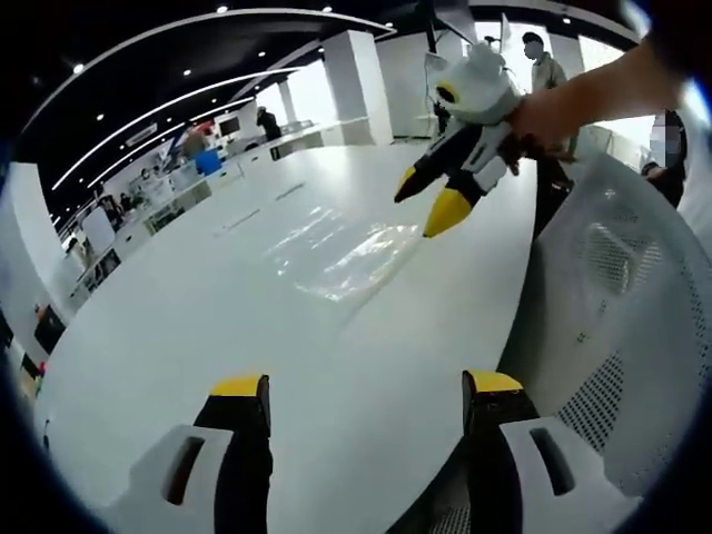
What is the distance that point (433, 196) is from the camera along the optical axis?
41.4 centimetres

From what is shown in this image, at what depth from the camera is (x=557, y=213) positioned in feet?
0.75

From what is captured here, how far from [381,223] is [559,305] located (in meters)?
0.28

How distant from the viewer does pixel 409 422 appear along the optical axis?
0.14 metres

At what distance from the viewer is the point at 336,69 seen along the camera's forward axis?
3002 millimetres

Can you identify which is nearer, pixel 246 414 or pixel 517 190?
pixel 246 414

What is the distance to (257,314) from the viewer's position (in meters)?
0.26

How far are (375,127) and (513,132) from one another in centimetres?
376.0

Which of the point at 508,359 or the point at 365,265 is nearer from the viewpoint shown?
the point at 508,359

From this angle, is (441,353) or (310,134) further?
(310,134)

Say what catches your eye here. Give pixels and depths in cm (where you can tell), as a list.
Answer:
- clear resealable bag [339, 254]
- white table [211, 334]: 24.2 cm
- white mesh-backed chair [623, 300]

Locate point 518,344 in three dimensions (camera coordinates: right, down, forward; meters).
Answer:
(0.142, 0.069, 0.172)

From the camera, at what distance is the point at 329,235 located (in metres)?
0.37

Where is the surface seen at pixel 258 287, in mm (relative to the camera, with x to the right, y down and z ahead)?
(-141, 26, 297)

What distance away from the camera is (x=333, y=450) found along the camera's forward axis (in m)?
0.13

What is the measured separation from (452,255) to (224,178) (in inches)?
88.21

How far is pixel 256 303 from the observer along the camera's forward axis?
27.4cm

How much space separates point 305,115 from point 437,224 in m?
5.04
